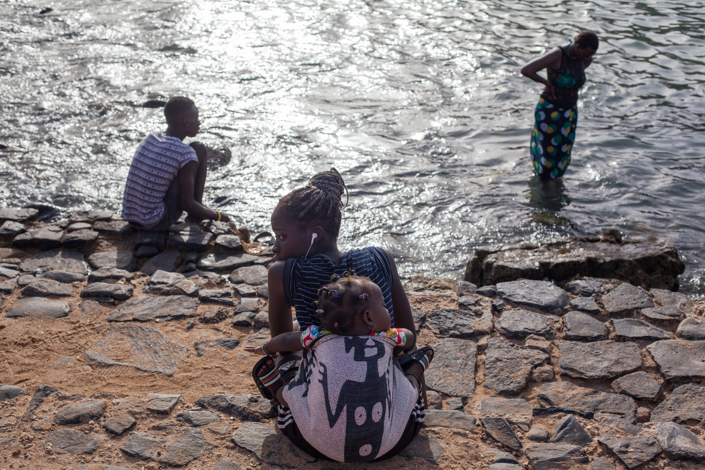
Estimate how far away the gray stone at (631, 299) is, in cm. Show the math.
Opposite edges: (602, 303), (647, 292)
Actual span ~ 32.2 cm
Apparent span = sqrt((647 - 602)**2 + (303 - 292)**2) = 46 px
Focal length ~ 560 px
Distance from the camera = focal length * actual span / apparent span = 560 * 32.2 / 46 = 392.0 cm
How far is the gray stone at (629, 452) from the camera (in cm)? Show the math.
Opposite edges: (599, 442), (655, 440)
Actual span ~ 25.4 cm
Apparent span = sqrt((655 - 599)**2 + (442 - 440)**2) = 56 px
Distance from the camera = focal length * actual span / apparent span = 560 * 25.4 / 56 = 254.0 cm
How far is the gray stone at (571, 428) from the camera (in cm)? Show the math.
Opposite edges: (550, 439), (592, 439)
Actual span ~ 19.9 cm
Apparent span = 592 - 550 = 42 px
Distance from the camera = focal length * actual span / apparent span = 560 * 19.9 / 42 = 265.3 cm
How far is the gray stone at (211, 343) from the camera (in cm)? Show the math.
Opposite edges: (194, 348), (239, 340)
Actual span ~ 28.2 cm
Apparent span = sqrt((239 - 194)**2 + (348 - 340)**2) = 46 px
Distance from the camera = focal length * actual span / apparent span = 560 * 28.2 / 46 = 343.3 cm
